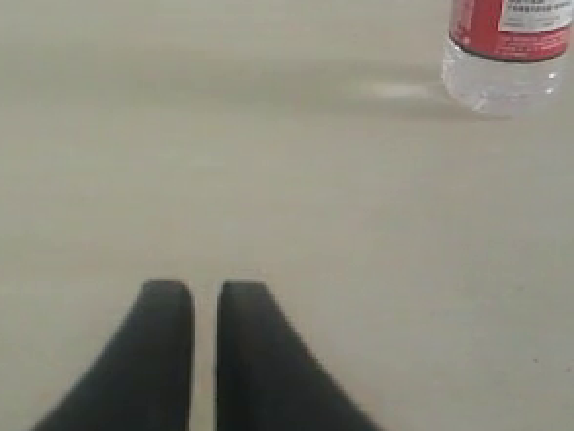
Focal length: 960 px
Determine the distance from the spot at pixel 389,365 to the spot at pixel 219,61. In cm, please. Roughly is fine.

27cm

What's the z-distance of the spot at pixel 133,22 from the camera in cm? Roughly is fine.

63cm

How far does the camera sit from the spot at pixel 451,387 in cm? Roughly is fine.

37cm

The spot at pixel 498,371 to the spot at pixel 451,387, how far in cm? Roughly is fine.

2cm

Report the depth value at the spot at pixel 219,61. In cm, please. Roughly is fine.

58cm

